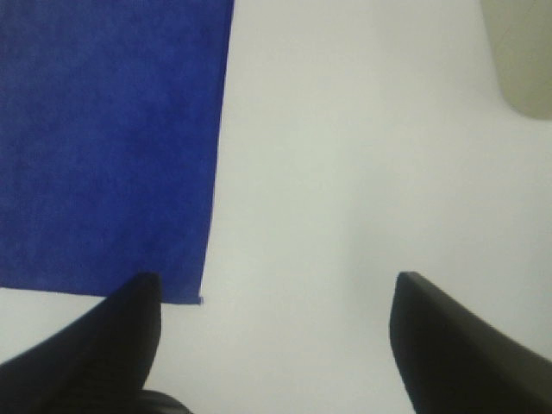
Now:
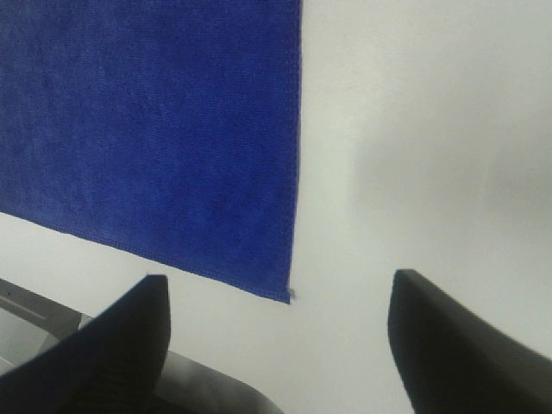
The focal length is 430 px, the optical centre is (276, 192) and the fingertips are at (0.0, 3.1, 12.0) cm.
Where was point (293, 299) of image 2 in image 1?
[203, 303]
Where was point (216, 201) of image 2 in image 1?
[151, 240]
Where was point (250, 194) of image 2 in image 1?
[177, 232]
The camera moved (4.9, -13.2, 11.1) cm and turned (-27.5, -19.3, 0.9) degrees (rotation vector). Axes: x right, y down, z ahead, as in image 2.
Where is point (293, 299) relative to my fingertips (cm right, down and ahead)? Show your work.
Same point in image 1: (203, 303)
Lens distortion: small
Without the rotation = (203, 303) rotated by (27.5, 19.3, -0.9) degrees = (352, 90)
Shift in y = 90 - 299 = -209 px
Pixels from centre = 90 - 192 = -102 px
Depth = (focal length * move down - pixels from centre * move ahead) / shift = (430 * (-13.2) - (-102) * 11.1) / (-209) = (-5676 - (-1132.2)) / (-209) = -4543.8 / (-209) = 21.7 cm
Right of the camera = (x - centre x) * depth / focal length = (293 - 276) * 21.7 / 430 = 0.9 cm
Down from the camera = (y - centre y) * depth / focal length = (299 - 192) * 21.7 / 430 = 5.4 cm
Offset = (right, down, depth) - fingertips = (0.9, 5.4, 21.7) - (0.0, 3.1, 12.0) = (0.9, 2.3, 9.7) cm
Between the fingers? no
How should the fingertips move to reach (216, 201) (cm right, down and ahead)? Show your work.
Same point in image 1: (151, 240)
Lens distortion: small
Without the rotation = (151, 240) rotated by (27.5, 19.3, -0.9) degrees = (298, 27)
Shift in y = 27 - 201 = -174 px
Pixels from centre = 27 - 192 = -165 px
Depth = (focal length * move down - pixels from centre * move ahead) / shift = (430 * (-13.2) - (-165) * 11.1) / (-174) = (-5676 - (-1831.5)) / (-174) = -3844.5 / (-174) = 22.1 cm
Right of the camera = (x - centre x) * depth / focal length = (216 - 276) * 22.1 / 430 = -3.1 cm
Down from the camera = (y - centre y) * depth / focal length = (201 - 192) * 22.1 / 430 = 0.5 cm
Offset = (right, down, depth) - fingertips = (-3.1, 0.5, 22.1) - (0.0, 3.1, 12.0) = (-3.1, -2.6, 10.1) cm
Between the fingers? no
